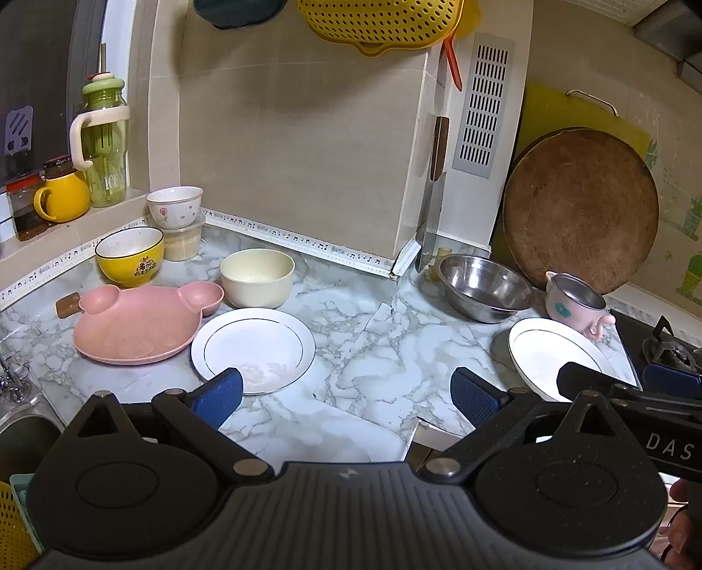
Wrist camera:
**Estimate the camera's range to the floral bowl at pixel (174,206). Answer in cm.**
49.9 centimetres

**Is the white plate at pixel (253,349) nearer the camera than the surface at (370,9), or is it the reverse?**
The surface at (370,9)

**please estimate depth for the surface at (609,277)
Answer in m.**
0.553 metres

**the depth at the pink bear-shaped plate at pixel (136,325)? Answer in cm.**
39.6 centimetres

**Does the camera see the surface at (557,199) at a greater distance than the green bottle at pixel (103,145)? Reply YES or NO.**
YES

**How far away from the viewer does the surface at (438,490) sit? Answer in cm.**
5.2 centimetres

